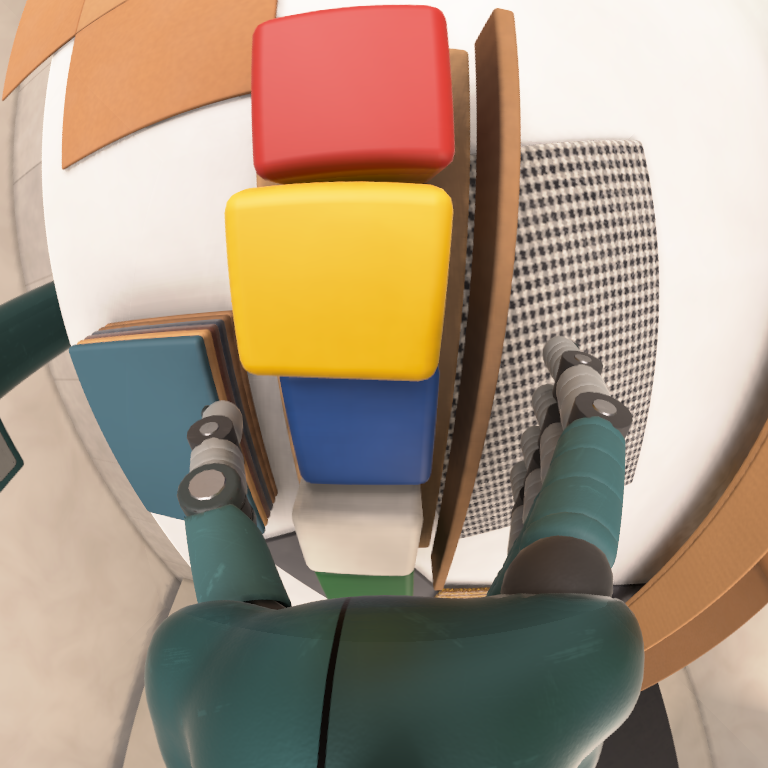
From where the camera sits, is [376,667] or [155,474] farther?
[155,474]

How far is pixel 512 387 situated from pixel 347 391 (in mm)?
129

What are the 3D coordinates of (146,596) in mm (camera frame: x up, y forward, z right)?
(-1489, 1532, -1664)

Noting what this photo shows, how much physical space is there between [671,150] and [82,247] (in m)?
0.42

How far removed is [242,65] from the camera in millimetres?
107

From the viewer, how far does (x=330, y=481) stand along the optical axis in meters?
0.14

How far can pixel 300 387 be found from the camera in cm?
11.6

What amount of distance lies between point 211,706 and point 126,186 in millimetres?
252

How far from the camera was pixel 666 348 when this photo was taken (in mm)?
189

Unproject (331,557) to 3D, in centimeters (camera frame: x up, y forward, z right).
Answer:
(-8.7, 14.7, -2.6)

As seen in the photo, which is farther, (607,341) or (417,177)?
(607,341)

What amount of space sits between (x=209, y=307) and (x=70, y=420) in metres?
1.85

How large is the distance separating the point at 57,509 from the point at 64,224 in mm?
1820

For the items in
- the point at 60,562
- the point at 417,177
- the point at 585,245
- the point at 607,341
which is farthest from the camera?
the point at 60,562

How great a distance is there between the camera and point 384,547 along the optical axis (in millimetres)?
141

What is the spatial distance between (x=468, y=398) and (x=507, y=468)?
0.12 metres

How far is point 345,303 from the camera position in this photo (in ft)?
0.27

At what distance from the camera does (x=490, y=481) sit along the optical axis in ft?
0.80

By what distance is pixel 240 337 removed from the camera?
0.09 metres

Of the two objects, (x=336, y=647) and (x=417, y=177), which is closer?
(x=336, y=647)

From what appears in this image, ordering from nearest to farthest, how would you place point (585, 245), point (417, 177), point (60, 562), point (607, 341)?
point (417, 177)
point (585, 245)
point (607, 341)
point (60, 562)

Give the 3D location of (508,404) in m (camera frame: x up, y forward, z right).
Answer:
(-0.014, 0.208, 0.083)

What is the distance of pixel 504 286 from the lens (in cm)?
10.9
